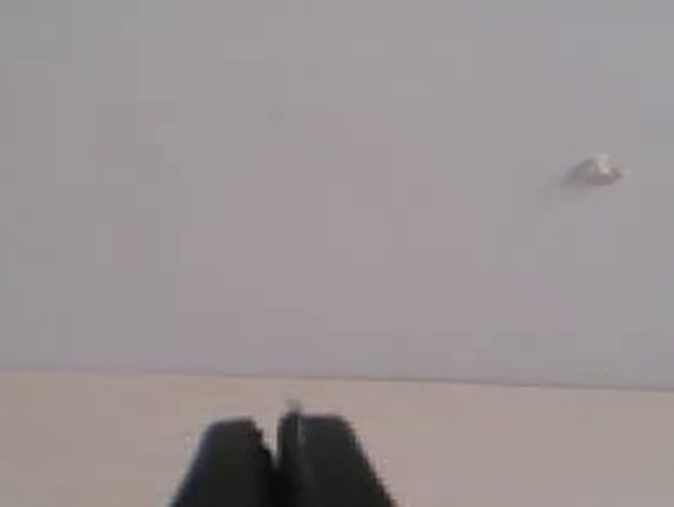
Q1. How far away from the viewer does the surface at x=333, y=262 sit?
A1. Its depth is about 27.1 inches.

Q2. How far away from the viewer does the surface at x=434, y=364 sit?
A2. Its depth is about 28.3 inches.

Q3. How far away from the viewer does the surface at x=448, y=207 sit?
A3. Its depth is about 26.6 inches.

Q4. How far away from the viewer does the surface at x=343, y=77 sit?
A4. Its depth is about 25.3 inches.

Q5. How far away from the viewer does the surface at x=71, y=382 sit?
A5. Its depth is about 28.0 inches.

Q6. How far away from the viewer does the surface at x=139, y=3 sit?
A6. Its depth is about 24.5 inches.

